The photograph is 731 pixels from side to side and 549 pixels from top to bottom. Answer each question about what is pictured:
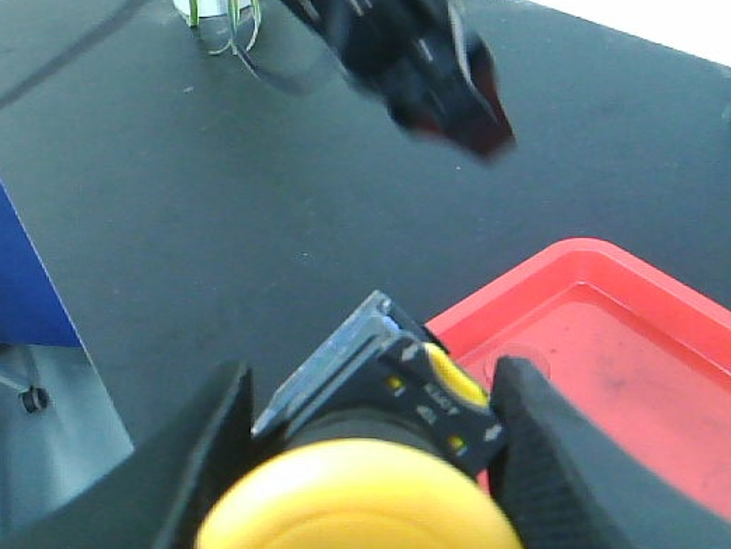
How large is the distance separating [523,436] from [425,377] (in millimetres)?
18

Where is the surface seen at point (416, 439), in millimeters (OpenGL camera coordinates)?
(8, -26, -113)

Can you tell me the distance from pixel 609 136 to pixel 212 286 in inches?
16.82

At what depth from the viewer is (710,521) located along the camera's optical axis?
7.3 centimetres

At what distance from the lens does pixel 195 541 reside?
3.15 inches

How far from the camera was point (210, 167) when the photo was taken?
0.767 m

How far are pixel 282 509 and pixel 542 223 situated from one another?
22.74 inches

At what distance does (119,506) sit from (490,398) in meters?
0.067

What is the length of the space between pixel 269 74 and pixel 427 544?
900 mm

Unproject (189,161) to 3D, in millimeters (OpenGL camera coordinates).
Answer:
(-197, 126, -783)

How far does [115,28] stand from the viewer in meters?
1.106

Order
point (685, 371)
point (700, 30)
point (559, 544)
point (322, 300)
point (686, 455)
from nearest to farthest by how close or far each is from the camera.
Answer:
point (559, 544) → point (686, 455) → point (685, 371) → point (322, 300) → point (700, 30)

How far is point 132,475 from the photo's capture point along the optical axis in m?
0.084

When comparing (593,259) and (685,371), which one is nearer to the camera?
(685,371)

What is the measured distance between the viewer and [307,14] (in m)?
0.297

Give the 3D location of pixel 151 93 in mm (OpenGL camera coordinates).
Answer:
(-282, 240, -921)

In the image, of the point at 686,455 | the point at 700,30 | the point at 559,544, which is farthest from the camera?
the point at 700,30

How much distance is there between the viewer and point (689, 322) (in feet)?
1.624

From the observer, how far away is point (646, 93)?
0.768 meters

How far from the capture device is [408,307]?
1.870 ft

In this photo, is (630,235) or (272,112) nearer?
(630,235)

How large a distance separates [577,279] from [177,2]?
0.845m

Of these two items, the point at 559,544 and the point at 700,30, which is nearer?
the point at 559,544
